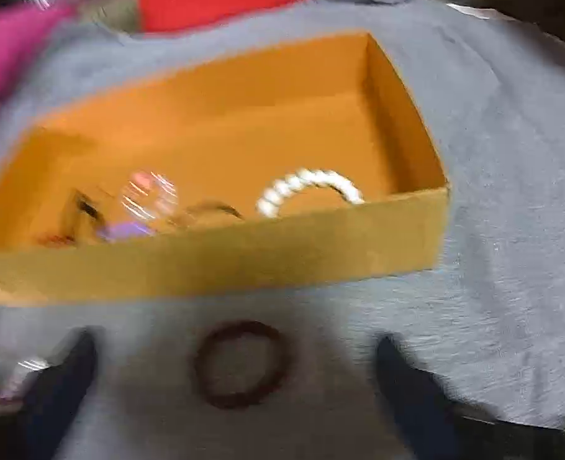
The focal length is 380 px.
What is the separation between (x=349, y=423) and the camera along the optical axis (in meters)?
0.16

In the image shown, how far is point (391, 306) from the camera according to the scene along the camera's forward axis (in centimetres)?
19.3

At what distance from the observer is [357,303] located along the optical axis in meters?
0.20

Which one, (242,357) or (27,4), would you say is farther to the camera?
(27,4)

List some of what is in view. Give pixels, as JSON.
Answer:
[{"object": "dark red ring bangle", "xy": [240, 362]}]

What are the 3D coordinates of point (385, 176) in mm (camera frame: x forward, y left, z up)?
(250, -70, 35)

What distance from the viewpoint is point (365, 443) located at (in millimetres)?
150

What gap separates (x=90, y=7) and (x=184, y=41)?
1.772ft

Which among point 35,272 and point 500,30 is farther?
point 500,30

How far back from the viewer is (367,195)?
0.792 ft

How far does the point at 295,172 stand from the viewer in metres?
0.27

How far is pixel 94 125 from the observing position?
35.0 cm

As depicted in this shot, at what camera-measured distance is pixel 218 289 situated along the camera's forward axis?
21.2 cm

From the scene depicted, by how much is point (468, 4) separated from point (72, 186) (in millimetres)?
1053

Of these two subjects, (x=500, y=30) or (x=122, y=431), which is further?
(x=500, y=30)

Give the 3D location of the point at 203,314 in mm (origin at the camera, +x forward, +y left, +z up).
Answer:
(212, 45, -49)

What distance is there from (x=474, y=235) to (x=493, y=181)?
4.9 centimetres

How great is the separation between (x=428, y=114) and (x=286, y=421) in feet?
0.82
